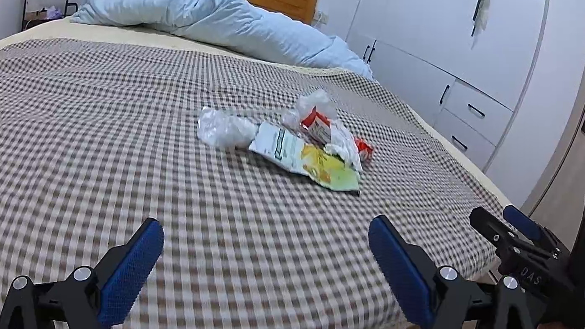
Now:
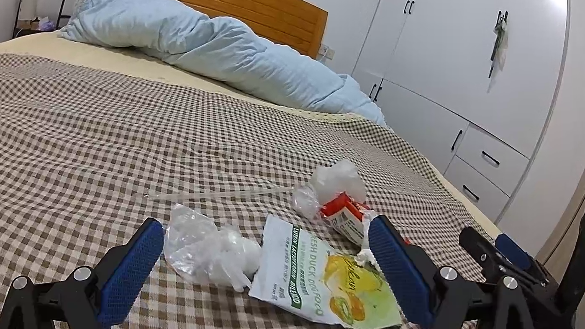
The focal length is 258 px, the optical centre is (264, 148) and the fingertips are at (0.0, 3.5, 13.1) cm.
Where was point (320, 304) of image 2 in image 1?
[295, 163]
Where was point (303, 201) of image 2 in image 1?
[288, 116]
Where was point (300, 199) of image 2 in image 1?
[286, 115]
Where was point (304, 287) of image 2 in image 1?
[285, 155]
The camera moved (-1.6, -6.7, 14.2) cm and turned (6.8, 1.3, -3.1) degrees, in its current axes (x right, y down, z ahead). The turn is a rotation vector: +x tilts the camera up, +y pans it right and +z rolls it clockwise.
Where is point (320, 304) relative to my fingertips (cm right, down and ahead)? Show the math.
Match in image 1: (295, 163)
Lens distortion: too large to triangulate
Estimated depth ≈ 17.9 cm
Right of the camera ≈ 4.6 cm
Down from the camera ≈ 12.7 cm
Offset = (right, down, depth) - fingertips = (4.6, 12.7, 17.9) - (0.0, 3.5, 13.1) = (4.6, 9.2, 4.8) cm
Between the fingers? no
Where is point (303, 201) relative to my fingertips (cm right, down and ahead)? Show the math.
Match in image 1: (288, 116)
Lens distortion: small
With the camera's turn undone = (288, 116) rotated by (-6.8, -1.3, 3.1) degrees = (283, 148)
Disparity in y = 148 - 201 = -53 px
Pixels from centre = 148 - 148 = 0 px
Depth = (focal length * move down - pixels from centre * move ahead) / disparity = (258 * (-6.7) - 0 * 14.2) / (-53) = (-1728.6 - 0) / (-53) = -1728.6 / (-53) = 32.6 cm
Right of the camera = (x - centre x) * depth / focal length = (303 - 264) * 32.6 / 258 = 4.9 cm
Down from the camera = (y - centre y) * depth / focal length = (201 - 148) * 32.6 / 258 = 6.7 cm
Offset = (right, down, depth) - fingertips = (4.9, 6.7, 32.6) - (0.0, 3.5, 13.1) = (4.9, 3.2, 19.5) cm
Between the fingers? no
